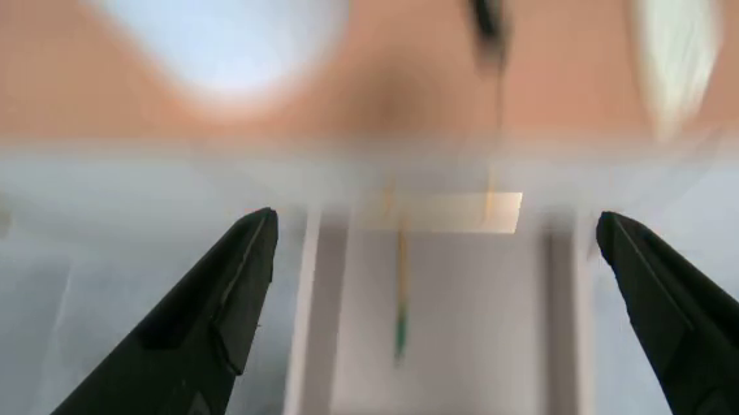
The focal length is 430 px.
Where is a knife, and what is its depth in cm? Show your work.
Position in the image: (678, 52)
Opposite edges: (639, 68), (713, 68)
Size in the image = 713 − 639 = 74 px
Actual size ≈ 4.8 cm
Distance from the camera = focal length × actual size / size in the image = 430 × 4.8 / 74 = 27.9 cm
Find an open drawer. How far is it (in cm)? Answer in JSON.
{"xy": [443, 324], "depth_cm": 64.5}
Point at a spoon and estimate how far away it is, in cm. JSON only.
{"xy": [487, 26], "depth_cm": 29.6}
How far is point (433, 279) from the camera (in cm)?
65.9
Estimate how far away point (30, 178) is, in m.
0.357
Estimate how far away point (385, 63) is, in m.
0.303
